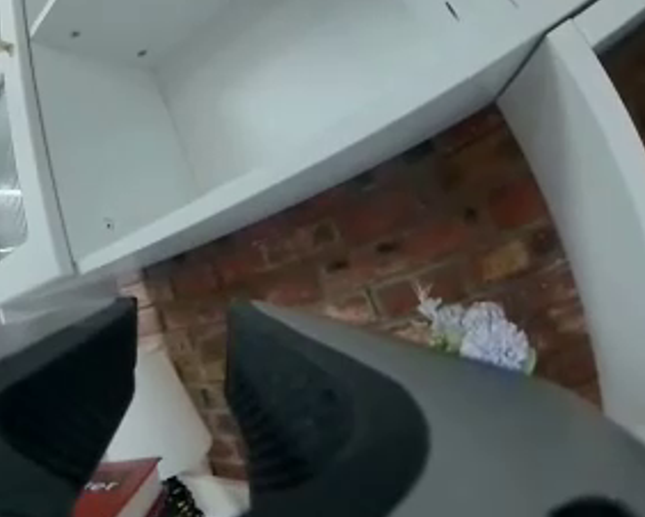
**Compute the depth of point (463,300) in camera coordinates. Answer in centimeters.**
Roughly 49.6 cm

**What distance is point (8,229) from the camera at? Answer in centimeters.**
Roughly 34.8 cm

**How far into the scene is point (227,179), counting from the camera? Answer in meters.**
Roughly 0.493 m

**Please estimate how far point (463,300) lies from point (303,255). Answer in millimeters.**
Roughly 230 mm

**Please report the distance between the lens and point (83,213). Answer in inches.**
Roughly 12.5 in

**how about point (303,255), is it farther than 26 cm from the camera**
Yes

